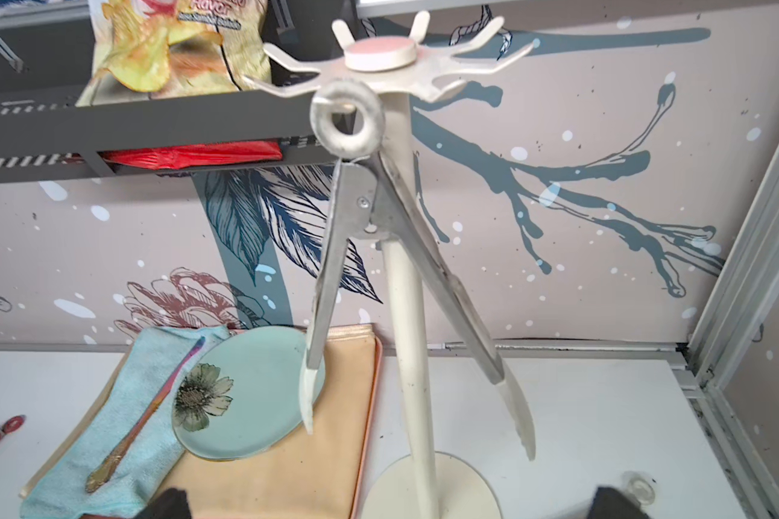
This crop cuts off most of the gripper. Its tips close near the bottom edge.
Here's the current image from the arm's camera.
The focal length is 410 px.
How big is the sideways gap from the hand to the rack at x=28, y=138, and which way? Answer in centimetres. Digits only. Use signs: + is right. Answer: -27.0
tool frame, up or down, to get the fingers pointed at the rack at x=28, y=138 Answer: up
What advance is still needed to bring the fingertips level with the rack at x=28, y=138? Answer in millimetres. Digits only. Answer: 249
